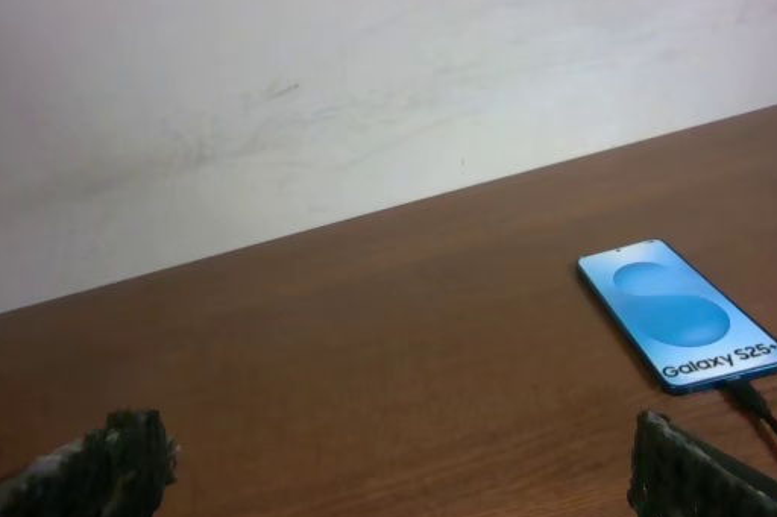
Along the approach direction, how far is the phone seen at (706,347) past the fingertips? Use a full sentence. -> In the gripper's forward direction, the gap from the tips to the phone seen at (706,347) measures 18.3 cm.
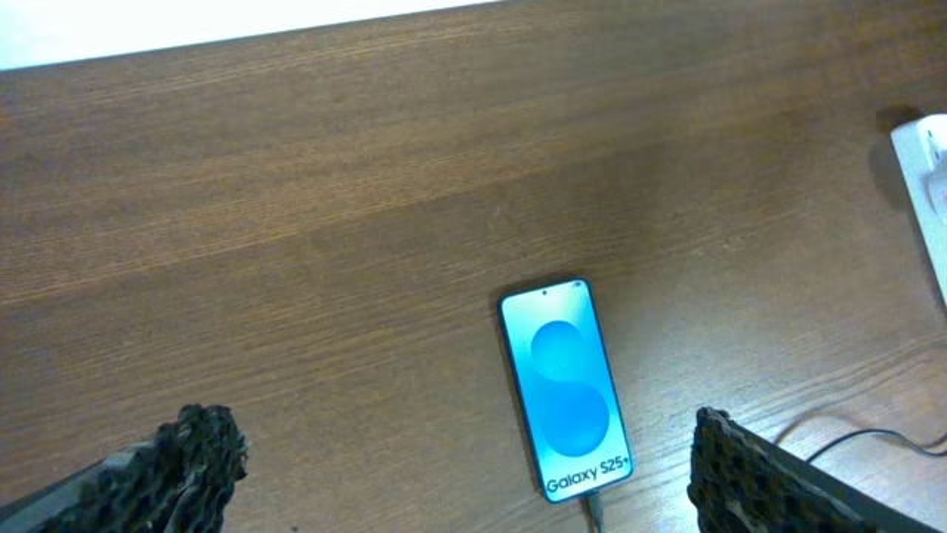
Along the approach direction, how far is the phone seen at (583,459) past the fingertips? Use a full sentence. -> In the gripper's forward direction, the gap from the tips to the phone seen at (583,459) measures 18.9 cm.
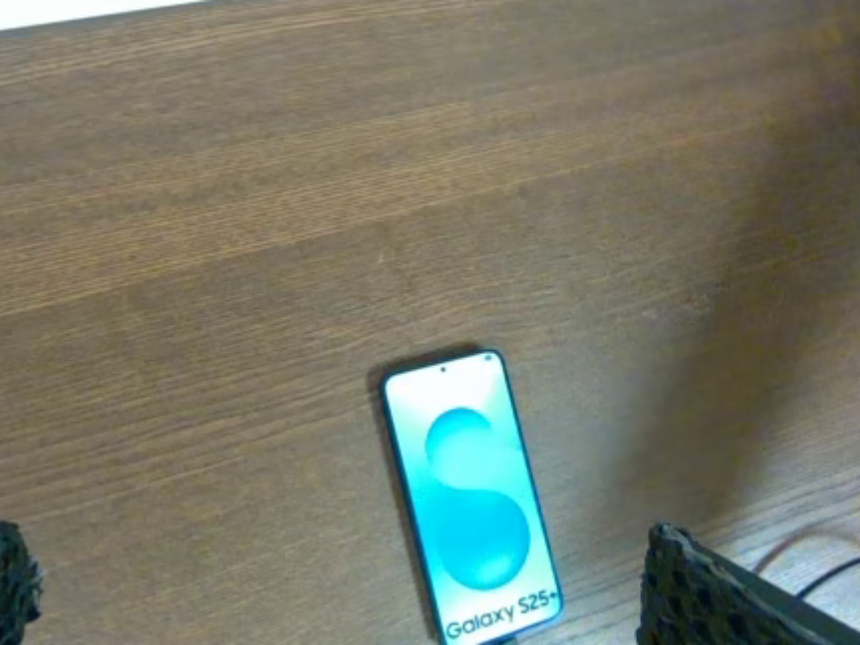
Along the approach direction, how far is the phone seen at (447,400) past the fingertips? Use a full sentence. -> In the gripper's forward direction, the gap from the tips to the phone seen at (447,400) measures 24.3 cm.
